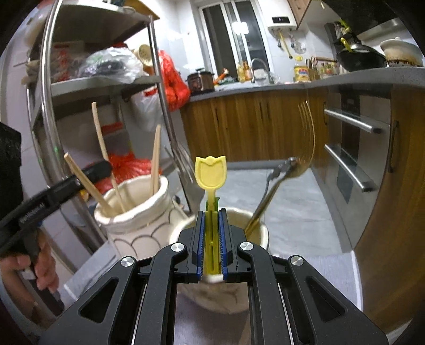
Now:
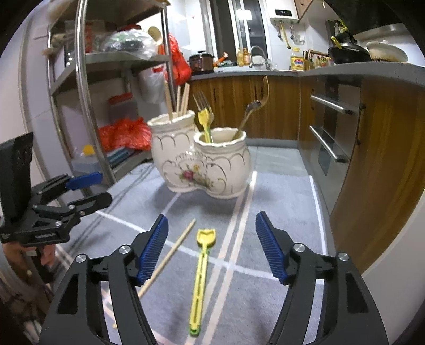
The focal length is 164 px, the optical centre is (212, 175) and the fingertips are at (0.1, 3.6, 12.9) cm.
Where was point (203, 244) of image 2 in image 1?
out of view
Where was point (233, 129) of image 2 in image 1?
[247, 212]
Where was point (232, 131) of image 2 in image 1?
[245, 218]
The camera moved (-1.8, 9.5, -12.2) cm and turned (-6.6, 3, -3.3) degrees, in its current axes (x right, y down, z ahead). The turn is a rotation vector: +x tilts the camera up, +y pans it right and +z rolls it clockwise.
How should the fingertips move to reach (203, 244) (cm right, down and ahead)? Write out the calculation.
Match in image 1: out of view, so can't triangulate
Depth ≈ 19.1 cm
Right of the camera ≈ -1.2 cm
Down from the camera ≈ 8.5 cm
Offset = (right, down, depth) - fingertips = (-1.2, 8.5, 19.1) - (0.1, 3.6, 12.9) = (-1.3, 4.9, 6.2) cm
Would the fingertips close on that exact spot? no
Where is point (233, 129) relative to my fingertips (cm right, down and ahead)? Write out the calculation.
Match in image 1: (247, 212)
Lens distortion: small
Corrected for the turn = (247, 212) rotated by (6.6, -3, 3.3) degrees = (236, 194)
Shift in y = 194 - 129 = 65 px
Pixels from centre = 194 - 175 = 19 px
Depth = (focal length × move down - pixels from centre × move ahead) / shift = (164 × 9.5 - 19 × (-12.2)) / 65 = (1558 - (-231.8)) / 65 = 1789.8 / 65 = 27.5 cm
Right of the camera ≈ 3.6 cm
Down from the camera ≈ -7.9 cm
Offset = (right, down, depth) - fingertips = (3.6, -7.9, 27.5) - (0.1, 3.6, 12.9) = (3.5, -11.5, 14.6) cm
Would the fingertips close on that exact spot? no
